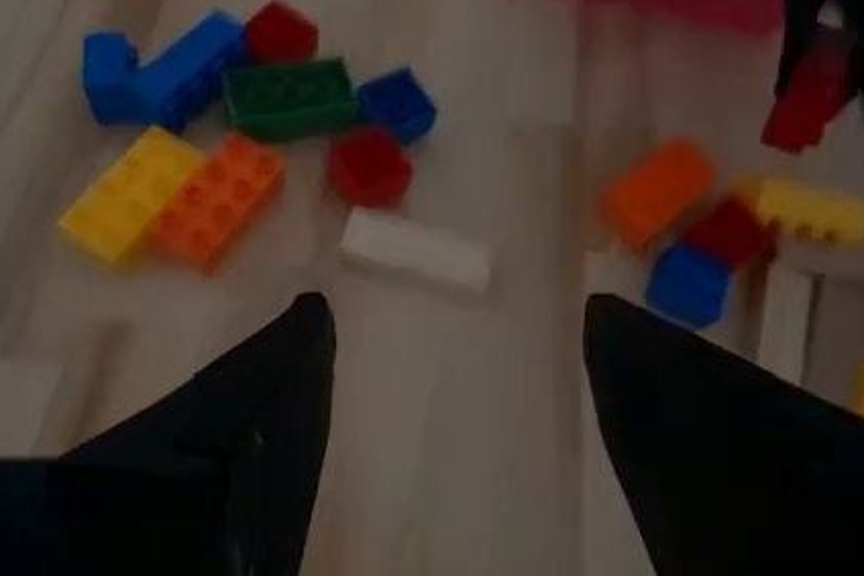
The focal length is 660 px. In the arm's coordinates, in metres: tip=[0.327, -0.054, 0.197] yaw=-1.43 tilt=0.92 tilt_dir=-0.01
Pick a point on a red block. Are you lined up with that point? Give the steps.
Red block: at (371, 169)
Where the gripper would land, going straight down: (340, 507)
Offset right in the picture ≈ 0.003 m
Offset up in the picture ≈ 0.148 m
Picture right, in the arm's axes = (cos(yaw), sin(yaw)) = (cos(-1.43), sin(-1.43)) = (0.140, -0.990)
Picture up, in the arm's axes = (-sin(yaw), cos(yaw)) = (0.990, 0.140)
Move = offset right × picture right + offset up × picture up = 0.003 × (0.140, -0.990) + 0.148 × (0.990, 0.140) = (0.147, 0.018) m
New position = tip + move = (0.327, -0.054) + (0.147, 0.018) = (0.474, -0.036) m
Distance to move = √(0.147² + 0.018²) = 0.148 m
Lined up (within 0.02 m)? 0.148 ≥ 0.02, so no
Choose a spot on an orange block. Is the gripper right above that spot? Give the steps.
Orange block: at (223, 198)
Where the gripper would land, going straight down: (340, 507)
Offset right in the picture ≈ -0.065 m
Offset up in the picture ≈ 0.126 m
Picture right, in the arm's axes = (cos(yaw), sin(yaw)) = (cos(-1.43), sin(-1.43)) = (0.140, -0.990)
Picture up, in the arm's axes = (-sin(yaw), cos(yaw)) = (0.990, 0.140)
Move = offset right × picture right + offset up × picture up = -0.065 × (0.140, -0.990) + 0.126 × (0.990, 0.140) = (0.116, 0.082) m
New position = tip + move = (0.327, -0.054) + (0.116, 0.082) = (0.443, 0.028) m
Distance to move = √(0.116² + 0.082²) = 0.142 m
Lined up (within 0.02 m)? 0.142 ≥ 0.02, so no
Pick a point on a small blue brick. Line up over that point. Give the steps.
Small blue brick: at (398, 108)
Where the gripper would land, going straight down: (340, 507)
Offset right in the picture ≈ 0.016 m
Offset up in the picture ≈ 0.189 m
Picture right, in the arm's axes = (cos(yaw), sin(yaw)) = (cos(-1.43), sin(-1.43)) = (0.140, -0.990)
Picture up, in the arm's axes = (-sin(yaw), cos(yaw)) = (0.990, 0.140)
Move = offset right × picture right + offset up × picture up = 0.016 × (0.140, -0.990) + 0.189 × (0.990, 0.140) = (0.189, 0.011) m
New position = tip + move = (0.327, -0.054) + (0.189, 0.011) = (0.516, -0.043) m
Distance to move = √(0.189² + 0.011²) = 0.189 m
Lined up before the move (within 0.02 m)? 0.189 ≥ 0.02, so no
